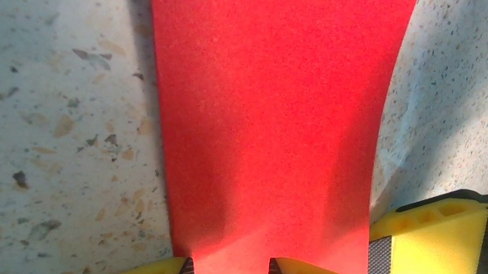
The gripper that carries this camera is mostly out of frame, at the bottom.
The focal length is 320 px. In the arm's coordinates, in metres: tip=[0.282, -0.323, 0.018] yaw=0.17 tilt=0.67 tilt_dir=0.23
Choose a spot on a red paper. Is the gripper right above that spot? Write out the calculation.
Red paper: pixel (277, 50)
Going straight down, the gripper lands at: (215, 258)
Gap right in the image ≈ 0.020 m
Gap up in the image ≈ 0.059 m
Image right, in the arm's axes = (cos(yaw), sin(yaw)) = (cos(0.17), sin(0.17)) = (0.986, 0.169)
Image up, in the arm's axes = (-sin(yaw), cos(yaw)) = (-0.169, 0.986)
Move = gap right * image right + gap up * image up = 0.020 * (0.986, 0.169) + 0.059 * (-0.169, 0.986) = (0.010, 0.062) m
Target = tip + move = (0.282, -0.323) + (0.010, 0.062) = (0.292, -0.261) m
Length of the move = sqrt(0.010^2 + 0.062^2) = 0.063 m
Lined up (within 0.02 m)? 0.063 >= 0.02, so no
